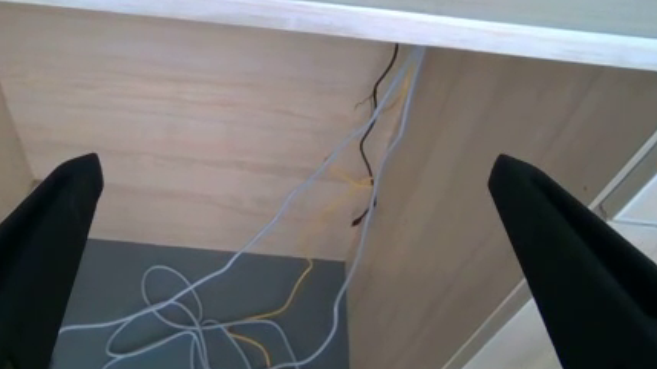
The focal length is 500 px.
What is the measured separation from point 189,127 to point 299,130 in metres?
0.208

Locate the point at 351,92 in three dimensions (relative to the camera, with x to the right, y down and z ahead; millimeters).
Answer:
(40, -159, 922)

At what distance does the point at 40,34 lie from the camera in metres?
0.794

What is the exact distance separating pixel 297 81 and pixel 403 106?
0.612 feet

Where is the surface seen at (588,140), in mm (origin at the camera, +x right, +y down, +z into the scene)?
(214, -37, 462)

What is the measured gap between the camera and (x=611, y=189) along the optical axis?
0.437 metres

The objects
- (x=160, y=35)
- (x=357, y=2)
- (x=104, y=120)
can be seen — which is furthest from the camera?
(x=104, y=120)

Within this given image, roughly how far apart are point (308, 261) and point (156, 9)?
1089 mm

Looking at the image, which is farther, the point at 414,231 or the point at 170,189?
the point at 170,189

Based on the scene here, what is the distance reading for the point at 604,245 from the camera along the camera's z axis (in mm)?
102

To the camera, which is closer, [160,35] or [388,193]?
[160,35]

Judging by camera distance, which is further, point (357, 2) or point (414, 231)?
point (414, 231)

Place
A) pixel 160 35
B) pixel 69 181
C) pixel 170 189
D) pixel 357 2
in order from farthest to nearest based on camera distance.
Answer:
pixel 170 189, pixel 160 35, pixel 357 2, pixel 69 181

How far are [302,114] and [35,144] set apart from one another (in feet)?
1.730

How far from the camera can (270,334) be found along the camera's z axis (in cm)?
115.7

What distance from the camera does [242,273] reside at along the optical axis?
1232 millimetres

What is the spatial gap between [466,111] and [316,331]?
674mm

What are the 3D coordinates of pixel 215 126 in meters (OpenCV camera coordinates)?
(-0.211, -0.108, 0.961)

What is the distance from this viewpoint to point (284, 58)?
86.4 centimetres

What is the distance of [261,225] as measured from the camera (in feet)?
3.909

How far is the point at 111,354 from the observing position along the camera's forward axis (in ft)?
3.509

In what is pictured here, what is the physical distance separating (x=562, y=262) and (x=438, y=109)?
70.7cm

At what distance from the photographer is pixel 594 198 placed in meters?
0.448
